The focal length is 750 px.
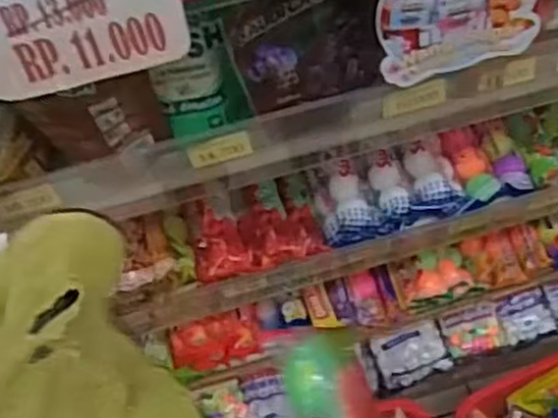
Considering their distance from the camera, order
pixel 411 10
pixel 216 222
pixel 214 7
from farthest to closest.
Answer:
1. pixel 216 222
2. pixel 214 7
3. pixel 411 10

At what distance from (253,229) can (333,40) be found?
0.962 feet

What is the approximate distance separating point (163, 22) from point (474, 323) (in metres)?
0.89

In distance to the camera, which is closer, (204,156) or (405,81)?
(405,81)

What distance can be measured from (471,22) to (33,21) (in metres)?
0.26

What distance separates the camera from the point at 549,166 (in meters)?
0.86

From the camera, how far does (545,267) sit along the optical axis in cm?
106.4

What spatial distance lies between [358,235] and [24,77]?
43.6 centimetres

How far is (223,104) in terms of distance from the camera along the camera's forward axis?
2.113 ft

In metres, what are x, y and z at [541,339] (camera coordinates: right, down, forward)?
(0.446, 0.219, 1.224)

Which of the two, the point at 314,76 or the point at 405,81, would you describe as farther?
the point at 314,76

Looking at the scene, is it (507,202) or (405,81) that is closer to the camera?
(405,81)

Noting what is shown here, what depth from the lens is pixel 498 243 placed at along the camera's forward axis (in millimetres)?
1084

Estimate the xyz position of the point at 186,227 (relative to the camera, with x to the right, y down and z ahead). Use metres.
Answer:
(-0.104, 0.023, 0.897)

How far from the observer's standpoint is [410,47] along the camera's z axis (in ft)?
1.56

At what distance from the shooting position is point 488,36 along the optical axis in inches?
18.92

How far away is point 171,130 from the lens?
0.65m

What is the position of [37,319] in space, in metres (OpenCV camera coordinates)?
(-0.097, 0.046, 0.317)

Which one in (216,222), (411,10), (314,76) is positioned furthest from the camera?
(216,222)

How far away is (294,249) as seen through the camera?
833mm

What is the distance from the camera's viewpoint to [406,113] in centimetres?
65.2

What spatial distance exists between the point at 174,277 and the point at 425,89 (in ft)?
1.15

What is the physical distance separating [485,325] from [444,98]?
25.88 inches
